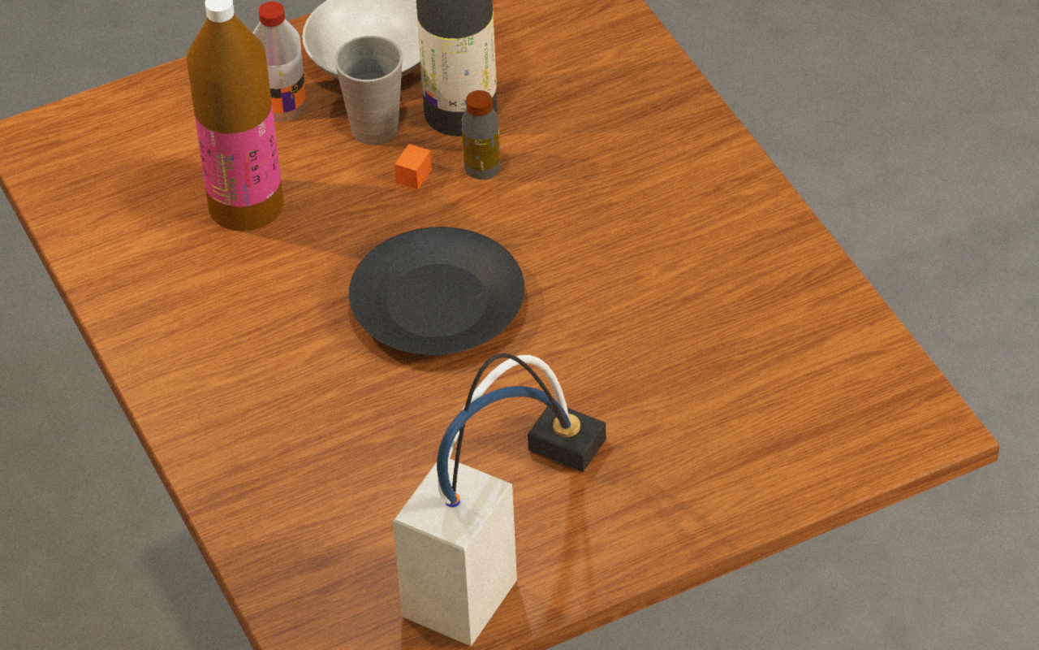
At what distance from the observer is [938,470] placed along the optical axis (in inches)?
129.98

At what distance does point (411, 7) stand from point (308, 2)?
140.1 cm

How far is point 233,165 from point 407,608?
0.609 m

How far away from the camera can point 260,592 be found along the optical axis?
3.214 meters

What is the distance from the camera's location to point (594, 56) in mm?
3758

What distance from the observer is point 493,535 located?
310.1 centimetres

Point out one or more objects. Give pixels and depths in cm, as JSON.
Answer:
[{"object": "cup", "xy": [371, 87], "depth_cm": 358.1}]

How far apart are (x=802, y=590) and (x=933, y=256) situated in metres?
0.680

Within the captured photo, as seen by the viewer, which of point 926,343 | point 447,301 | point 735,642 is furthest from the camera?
point 926,343

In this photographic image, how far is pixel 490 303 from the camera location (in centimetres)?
347.6

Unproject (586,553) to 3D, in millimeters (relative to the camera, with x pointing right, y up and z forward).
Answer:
(70, -239, 3236)

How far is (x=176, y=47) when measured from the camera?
200.38 inches

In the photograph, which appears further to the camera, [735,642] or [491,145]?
[735,642]

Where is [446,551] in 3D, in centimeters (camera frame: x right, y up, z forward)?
(-7.3, -22.3, 306.0)

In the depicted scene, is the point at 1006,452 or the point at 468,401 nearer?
the point at 468,401

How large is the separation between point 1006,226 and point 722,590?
2.745 ft

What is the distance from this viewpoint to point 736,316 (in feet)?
11.349

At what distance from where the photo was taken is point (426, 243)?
139.01 inches
